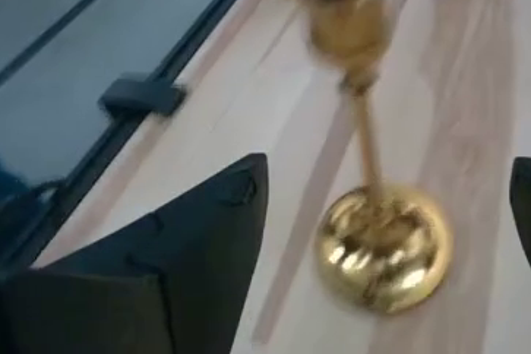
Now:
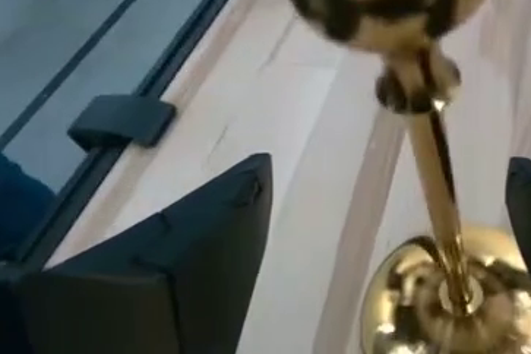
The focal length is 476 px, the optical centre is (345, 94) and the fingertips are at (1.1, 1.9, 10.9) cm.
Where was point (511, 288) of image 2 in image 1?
[420, 227]
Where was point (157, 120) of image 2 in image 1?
[171, 98]
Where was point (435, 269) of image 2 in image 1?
[368, 209]
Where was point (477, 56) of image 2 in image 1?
[415, 72]
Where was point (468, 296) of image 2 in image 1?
[391, 229]
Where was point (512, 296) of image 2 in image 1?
[420, 231]
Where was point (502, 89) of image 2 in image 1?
[430, 97]
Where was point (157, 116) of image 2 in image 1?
[171, 95]
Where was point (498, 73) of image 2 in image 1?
[428, 86]
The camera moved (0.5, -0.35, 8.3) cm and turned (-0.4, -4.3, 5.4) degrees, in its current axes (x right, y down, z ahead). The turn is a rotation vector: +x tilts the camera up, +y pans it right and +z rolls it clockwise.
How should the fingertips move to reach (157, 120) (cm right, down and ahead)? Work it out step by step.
In image 1: (171, 98)
Lens distortion: small
With the camera's turn undone = (171, 98) rotated by (0.4, 4.3, -5.4) degrees = (211, 109)
Disparity in x = 211 - 157 = 54 px
Pixels from centre = 211 - 345 = -134 px
Depth = (focal length * move right - pixels from centre * move ahead) / disparity = (476 * 0.5 - (-134) * 8.3) / 54 = (238 - (-1112.2)) / 54 = 1350.2 / 54 = 25.0 cm
Right of the camera = (x - centre x) * depth / focal length = (157 - 345) * 25.0 / 476 = -9.9 cm
Down from the camera = (y - centre y) * depth / focal length = (120 - 94) * 25.0 / 476 = 1.4 cm
Offset = (right, down, depth) - fingertips = (-9.9, 1.4, 25.0) - (1.1, 1.9, 10.9) = (-11.0, -0.5, 14.1) cm
Between the fingers? no
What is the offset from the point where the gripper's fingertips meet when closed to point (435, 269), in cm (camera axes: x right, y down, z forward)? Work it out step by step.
In image 1: (368, 209)
Lens distortion: small
With the camera's turn undone = (368, 209) rotated by (0.4, 4.3, -5.4) degrees = (415, 202)
Disparity in y = 202 - 269 = -67 px
Pixels from centre = 202 - 94 = 108 px
Depth = (focal length * move down - pixels from centre * move ahead) / disparity = (476 * (-0.35) - 108 * 8.3) / (-67) = (-166.6 - 896.4) / (-67) = -1063 / (-67) = 15.9 cm
Right of the camera = (x - centre x) * depth / focal length = (435 - 345) * 15.9 / 476 = 3.0 cm
Down from the camera = (y - centre y) * depth / focal length = (269 - 94) * 15.9 / 476 = 5.8 cm
Offset = (right, down, depth) - fingertips = (3.0, 5.8, 15.9) - (1.1, 1.9, 10.9) = (1.9, 3.9, 5.0) cm
Between the fingers? no
